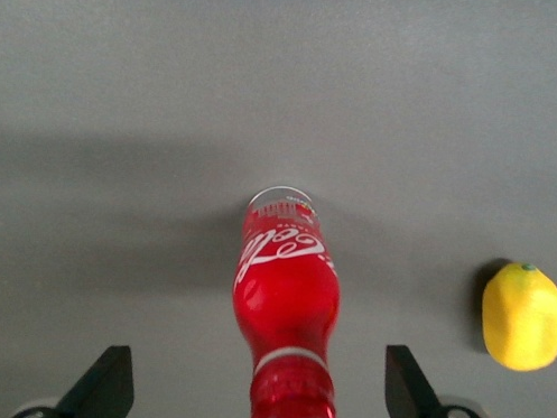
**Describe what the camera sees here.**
A red bottle with white lettering is in the middle of a plain grey surface, and a yellow lemon-like fruit sits off to the right. Two dark gripper fingers show at the bottom edge, and soft shadows fall across the surface.

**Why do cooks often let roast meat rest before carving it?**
Resting helps the meat keep more of its juices when it is cut.

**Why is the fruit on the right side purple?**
It's not purple, it's yellow.

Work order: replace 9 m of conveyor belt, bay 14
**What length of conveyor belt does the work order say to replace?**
The work order says to replace 9 m of conveyor belt.

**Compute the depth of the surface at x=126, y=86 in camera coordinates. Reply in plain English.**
Estimated at 0.274 m.

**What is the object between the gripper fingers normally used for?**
Holding a drink.

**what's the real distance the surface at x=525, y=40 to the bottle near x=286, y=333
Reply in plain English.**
About 0.243 m.

